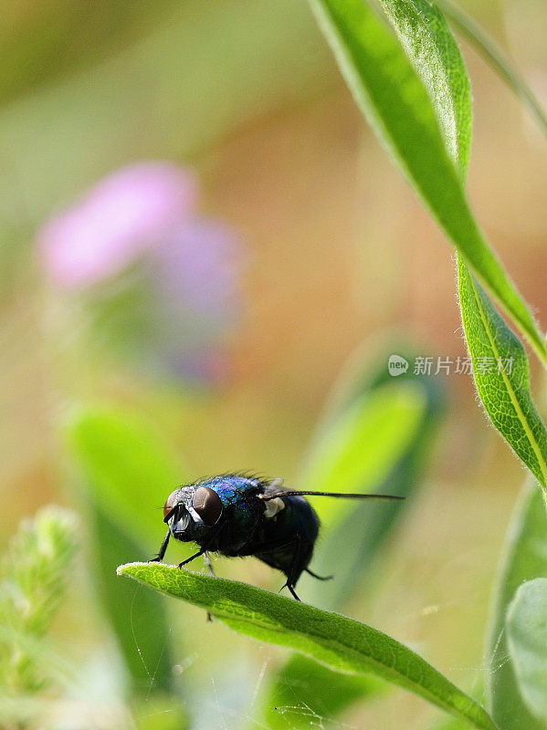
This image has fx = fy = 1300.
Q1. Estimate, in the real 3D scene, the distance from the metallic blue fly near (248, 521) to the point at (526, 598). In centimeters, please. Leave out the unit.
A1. 1.4

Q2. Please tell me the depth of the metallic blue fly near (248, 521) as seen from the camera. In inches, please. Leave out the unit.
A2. 2.3

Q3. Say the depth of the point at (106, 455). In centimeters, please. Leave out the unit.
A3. 7.3

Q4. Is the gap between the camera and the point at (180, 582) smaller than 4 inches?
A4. Yes.

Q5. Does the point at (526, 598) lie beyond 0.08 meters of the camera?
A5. No.

